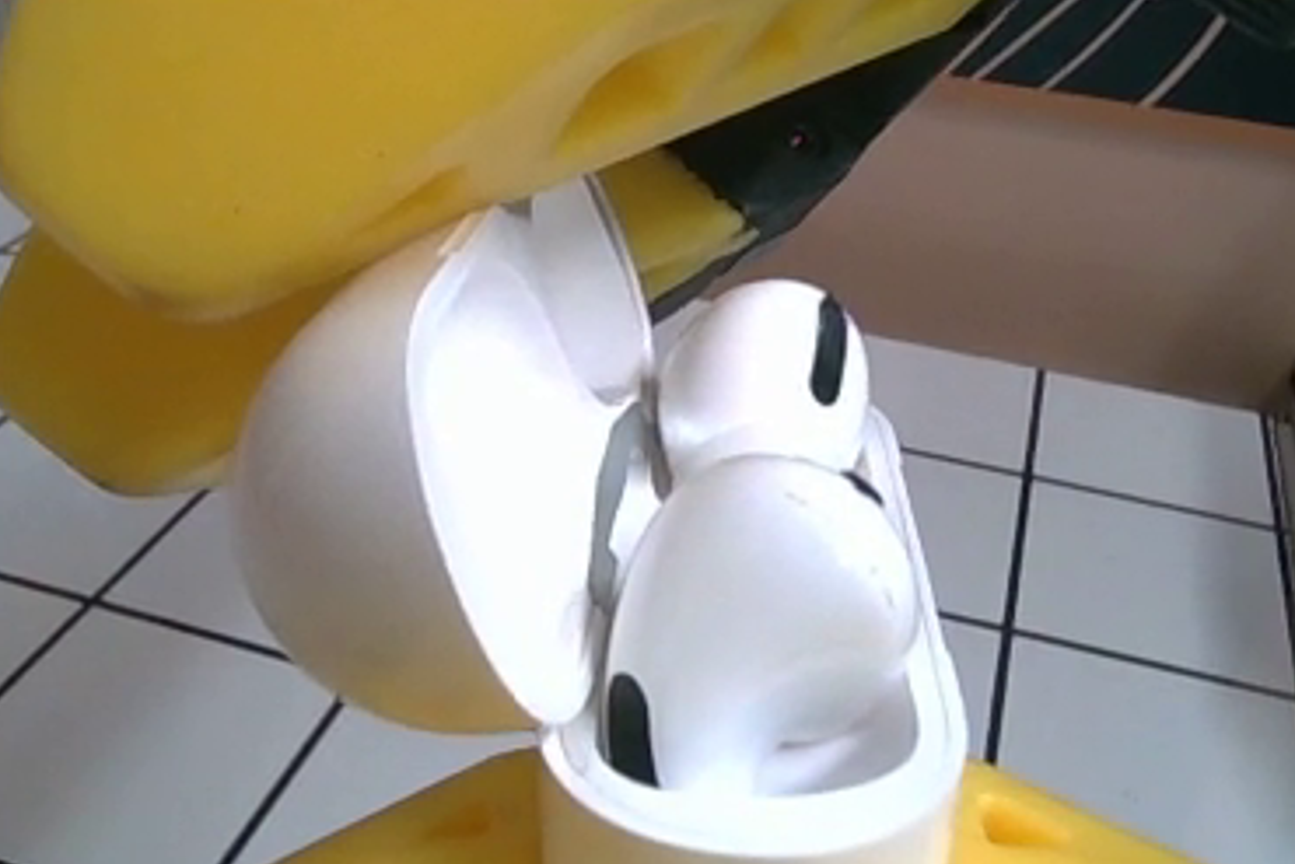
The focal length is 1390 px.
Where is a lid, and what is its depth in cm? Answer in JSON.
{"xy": [428, 564], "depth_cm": 5.7}
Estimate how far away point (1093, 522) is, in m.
0.546
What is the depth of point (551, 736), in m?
0.066
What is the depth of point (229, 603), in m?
0.471
